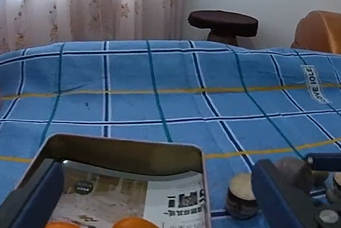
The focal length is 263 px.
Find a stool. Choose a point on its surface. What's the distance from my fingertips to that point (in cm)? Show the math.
Where the fingertips would meet: at (155, 160), depth ≈ 13.1 cm
Stool: at (224, 23), depth ≈ 201.4 cm
Forward = object depth - fingertip depth = 201.4 - 13.1 = 188.3 cm
Right of the fingertips ≈ 54.8 cm
Down from the fingertips ≈ -57.8 cm
Distance = sqrt(forward^2 + right^2 + down^2) = sqrt(188.3^2 + 54.8^2 + (-57.8)^2) = 204.5 cm
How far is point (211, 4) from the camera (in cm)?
249.1
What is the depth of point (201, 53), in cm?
45.8
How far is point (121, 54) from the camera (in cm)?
44.6
